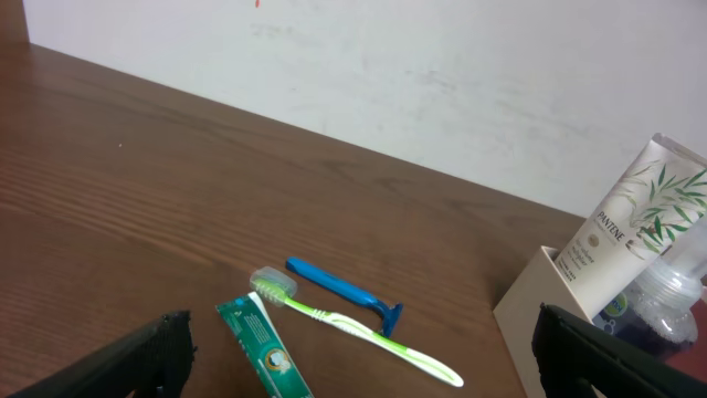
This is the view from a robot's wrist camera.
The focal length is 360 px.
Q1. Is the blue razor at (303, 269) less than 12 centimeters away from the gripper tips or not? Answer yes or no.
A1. no

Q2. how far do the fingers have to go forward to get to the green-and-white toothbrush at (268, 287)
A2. 16.3 centimeters

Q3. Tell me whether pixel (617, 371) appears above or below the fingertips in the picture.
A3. below

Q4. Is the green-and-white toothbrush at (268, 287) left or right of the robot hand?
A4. left

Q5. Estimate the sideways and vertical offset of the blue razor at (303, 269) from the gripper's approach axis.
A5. left 4.8 centimeters / down 12.9 centimeters

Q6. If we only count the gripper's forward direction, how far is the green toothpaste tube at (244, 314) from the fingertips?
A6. 13.4 centimeters

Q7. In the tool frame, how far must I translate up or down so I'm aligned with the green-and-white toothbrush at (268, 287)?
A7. down 12.4 centimeters

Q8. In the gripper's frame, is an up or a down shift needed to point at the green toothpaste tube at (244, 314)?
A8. down

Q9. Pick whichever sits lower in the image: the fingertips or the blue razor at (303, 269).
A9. the fingertips

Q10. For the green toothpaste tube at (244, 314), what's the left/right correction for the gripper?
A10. left 8.4 centimeters

